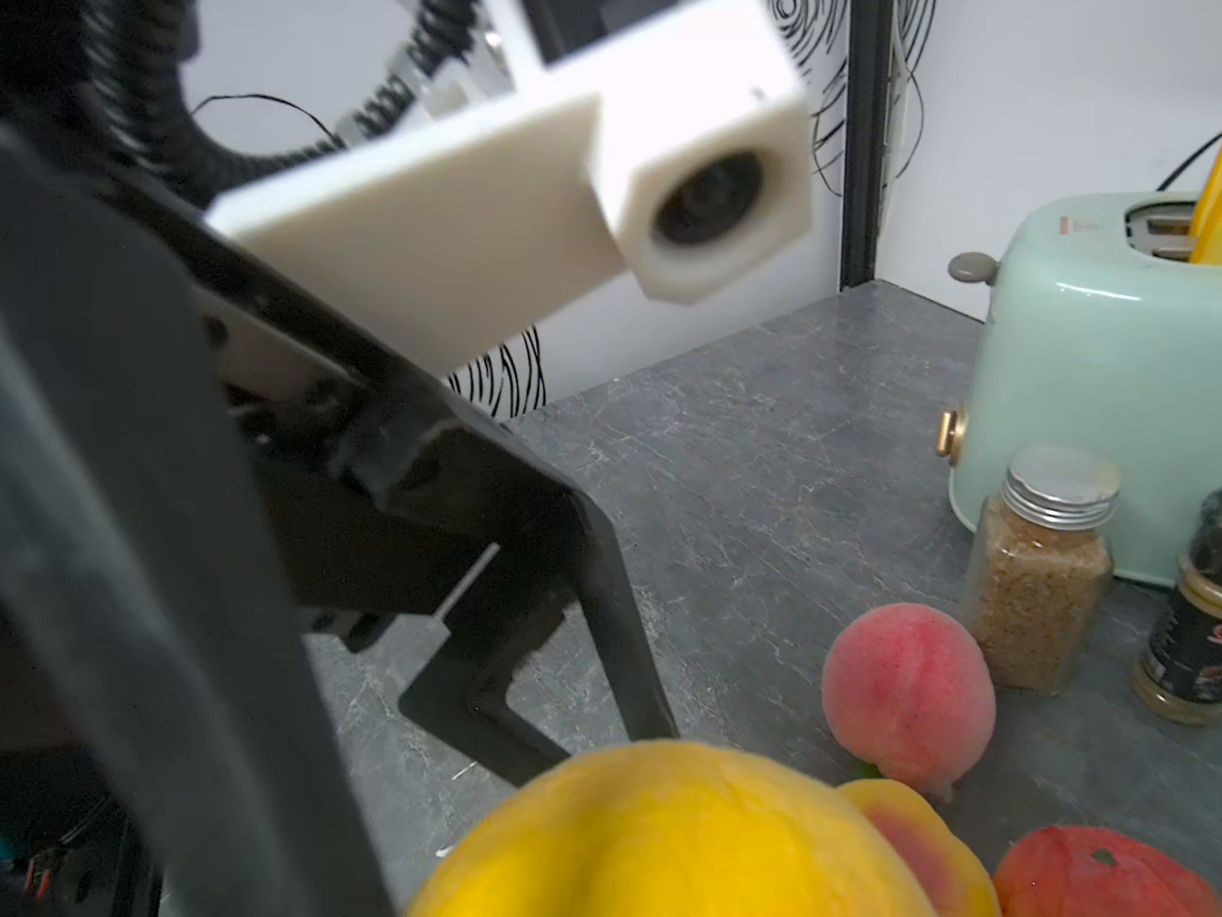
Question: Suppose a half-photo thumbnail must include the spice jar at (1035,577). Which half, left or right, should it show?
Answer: right

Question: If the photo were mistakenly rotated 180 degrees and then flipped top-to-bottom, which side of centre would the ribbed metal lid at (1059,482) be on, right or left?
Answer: left

